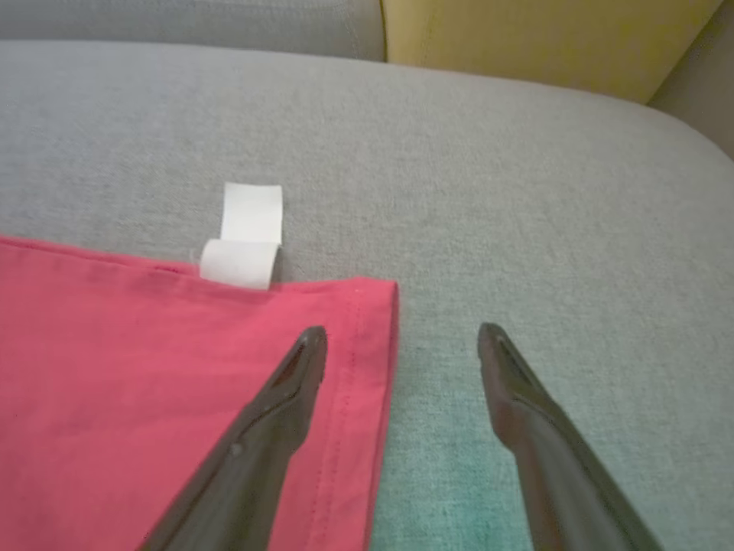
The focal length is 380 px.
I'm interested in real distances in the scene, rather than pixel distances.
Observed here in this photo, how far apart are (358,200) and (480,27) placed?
284 millimetres

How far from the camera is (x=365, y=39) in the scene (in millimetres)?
452

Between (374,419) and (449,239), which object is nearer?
(374,419)

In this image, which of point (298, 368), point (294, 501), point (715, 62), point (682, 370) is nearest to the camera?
point (298, 368)

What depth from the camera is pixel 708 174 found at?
26.3cm

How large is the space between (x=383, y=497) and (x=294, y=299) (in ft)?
0.259

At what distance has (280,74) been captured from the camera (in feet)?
0.858

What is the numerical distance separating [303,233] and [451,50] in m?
0.316

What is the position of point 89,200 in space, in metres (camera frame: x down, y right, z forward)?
(-0.033, -0.122, 0.176)

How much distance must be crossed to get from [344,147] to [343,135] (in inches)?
0.45

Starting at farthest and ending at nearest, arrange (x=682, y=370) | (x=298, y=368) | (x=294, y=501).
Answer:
(x=682, y=370) → (x=294, y=501) → (x=298, y=368)

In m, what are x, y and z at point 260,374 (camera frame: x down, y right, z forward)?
(0.035, -0.038, 0.134)

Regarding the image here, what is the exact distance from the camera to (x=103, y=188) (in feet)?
0.591

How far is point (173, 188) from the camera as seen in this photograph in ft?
0.604

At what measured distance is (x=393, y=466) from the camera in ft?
0.417

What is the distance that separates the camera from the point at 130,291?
147 millimetres

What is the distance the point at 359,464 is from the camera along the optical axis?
123 millimetres

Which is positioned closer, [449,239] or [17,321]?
[17,321]

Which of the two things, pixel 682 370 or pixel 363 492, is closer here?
pixel 363 492

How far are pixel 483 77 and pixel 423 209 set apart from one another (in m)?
0.185

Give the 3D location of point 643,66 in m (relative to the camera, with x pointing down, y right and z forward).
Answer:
(-0.223, 0.293, 0.387)

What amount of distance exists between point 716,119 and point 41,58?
0.574 meters

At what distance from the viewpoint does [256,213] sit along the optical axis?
179 mm
